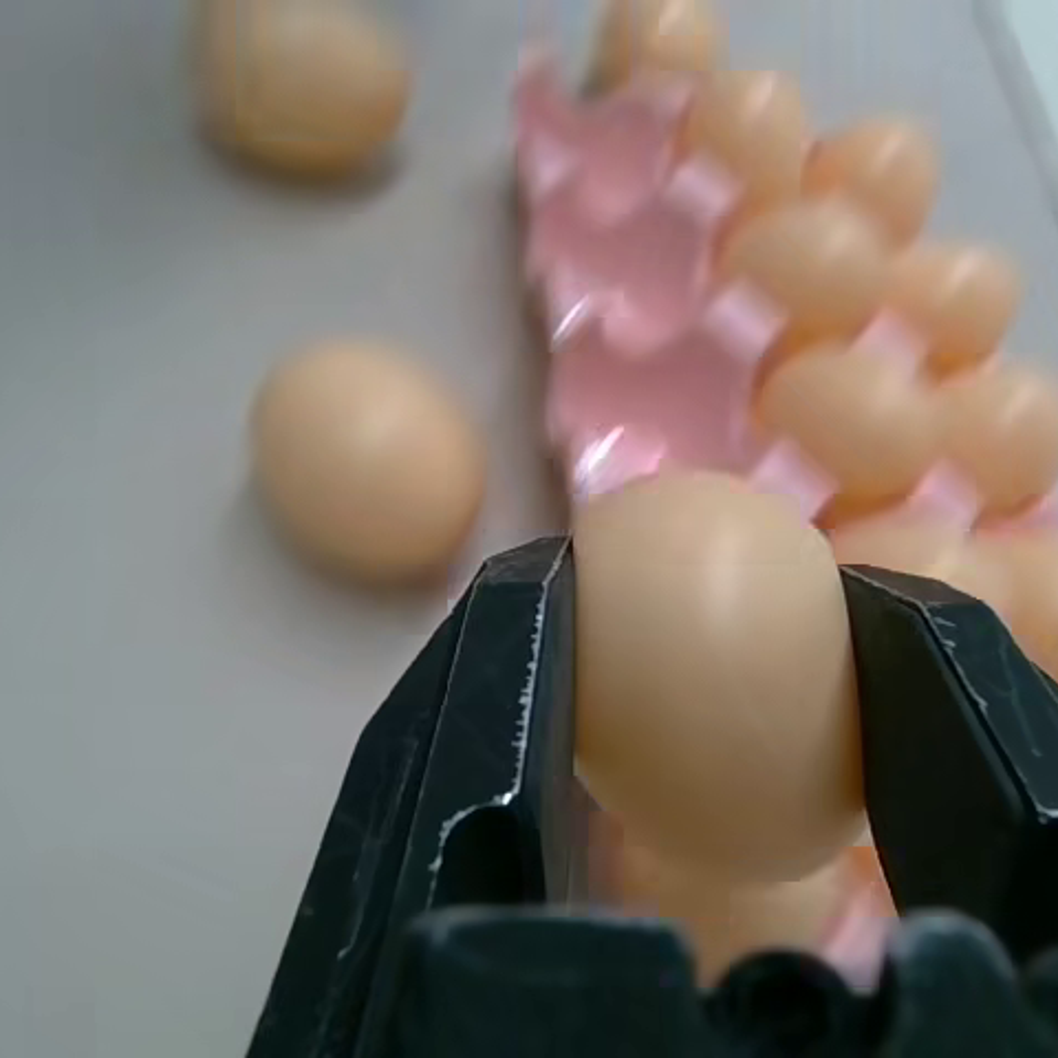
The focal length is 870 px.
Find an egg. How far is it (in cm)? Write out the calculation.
Position in the image: (366, 452)
Edge pixels: (274, 370), (455, 551)
Size in pixels = √((455 − 274)² + (551 − 370)²) = 256 px
True size ≈ 4.9 cm
Distance from the camera = focal length × true size ÷ size in pixels = 870 × 4.9 ÷ 256 = 16.7 cm
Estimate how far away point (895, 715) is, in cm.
8.1
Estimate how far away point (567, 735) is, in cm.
8.5
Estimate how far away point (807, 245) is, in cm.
22.1
